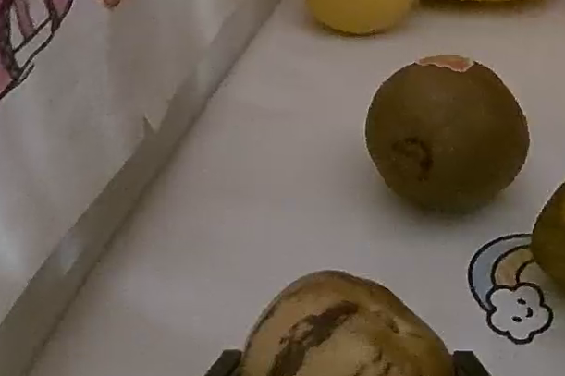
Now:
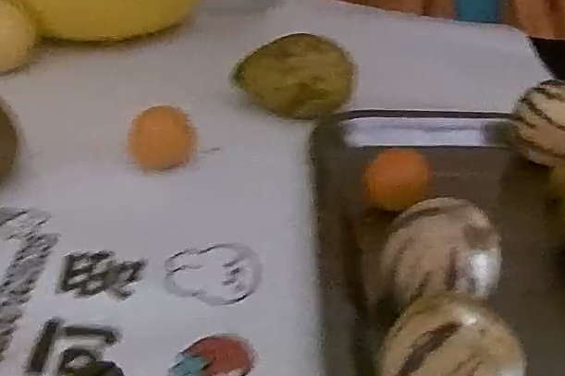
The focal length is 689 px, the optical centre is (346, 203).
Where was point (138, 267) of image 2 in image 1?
out of view
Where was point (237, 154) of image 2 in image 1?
out of view
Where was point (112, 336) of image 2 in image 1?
out of view
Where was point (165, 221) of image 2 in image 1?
out of view
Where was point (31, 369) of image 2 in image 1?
out of view
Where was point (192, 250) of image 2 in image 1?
out of view
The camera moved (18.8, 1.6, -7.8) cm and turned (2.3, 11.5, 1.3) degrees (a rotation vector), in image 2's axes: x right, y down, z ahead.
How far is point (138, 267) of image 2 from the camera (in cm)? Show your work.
Same point in image 1: out of view, so can't triangulate
Depth by eye ≈ 29.3 cm
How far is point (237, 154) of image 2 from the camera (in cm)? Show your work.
Same point in image 1: out of view, so can't triangulate
Depth by eye ≈ 38.5 cm
